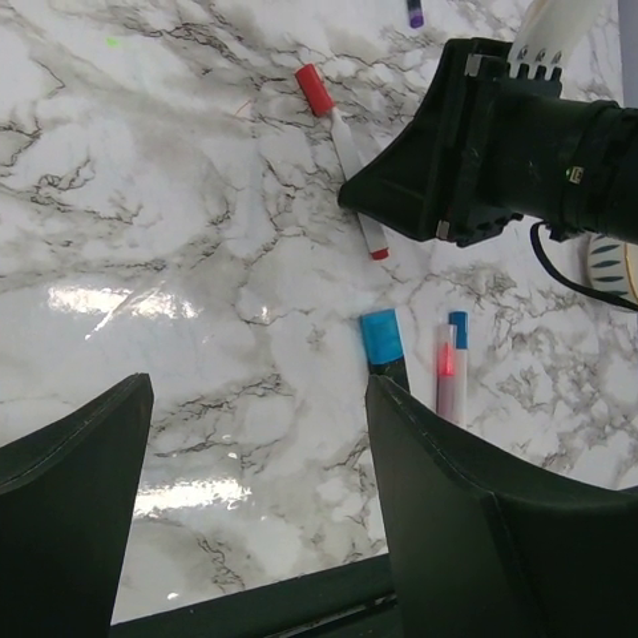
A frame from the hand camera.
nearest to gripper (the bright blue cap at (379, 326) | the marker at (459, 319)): The bright blue cap.
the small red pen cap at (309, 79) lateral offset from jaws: Right: 2.4 centimetres.
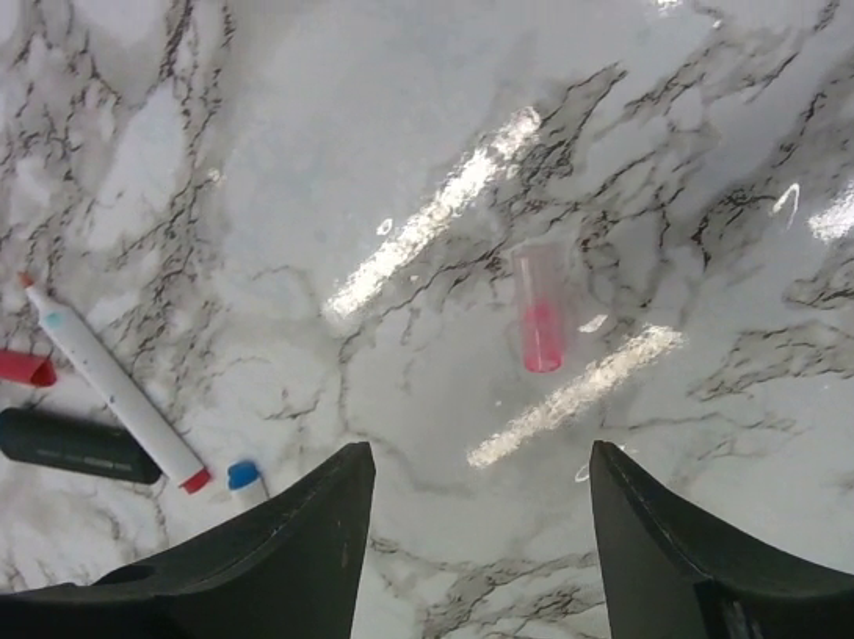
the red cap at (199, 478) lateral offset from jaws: Left: 12.8 centimetres.
